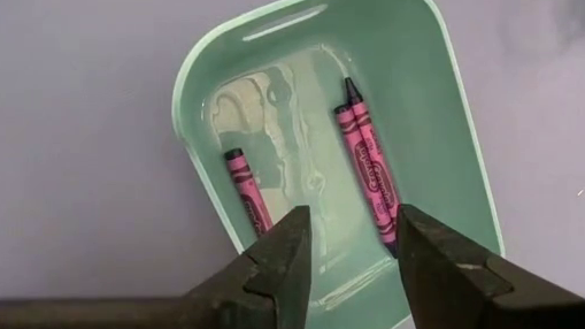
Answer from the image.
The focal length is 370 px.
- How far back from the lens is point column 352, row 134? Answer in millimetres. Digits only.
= 188
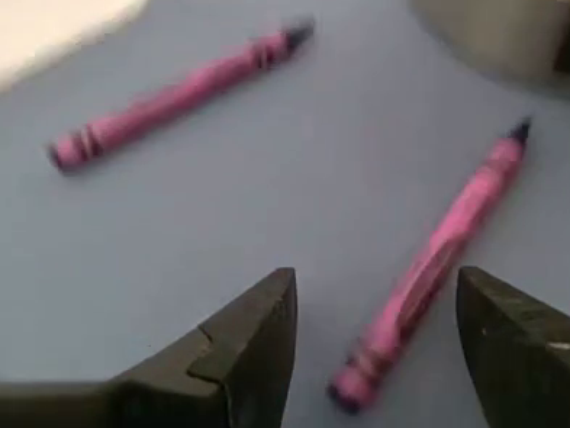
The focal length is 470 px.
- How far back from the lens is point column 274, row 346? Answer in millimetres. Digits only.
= 82
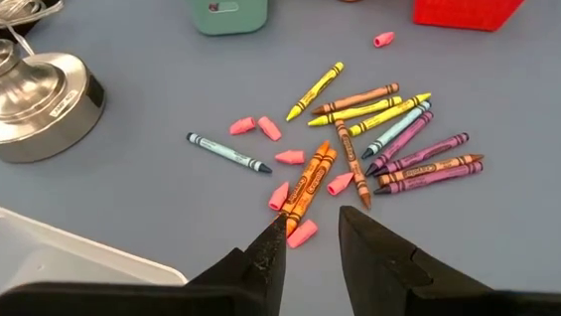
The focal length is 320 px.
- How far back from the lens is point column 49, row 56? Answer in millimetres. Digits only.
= 351
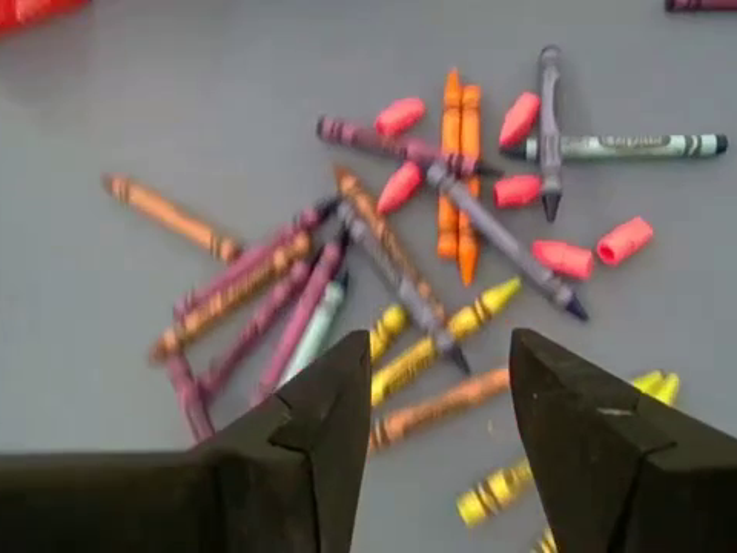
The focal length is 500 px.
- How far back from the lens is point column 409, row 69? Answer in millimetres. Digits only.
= 246
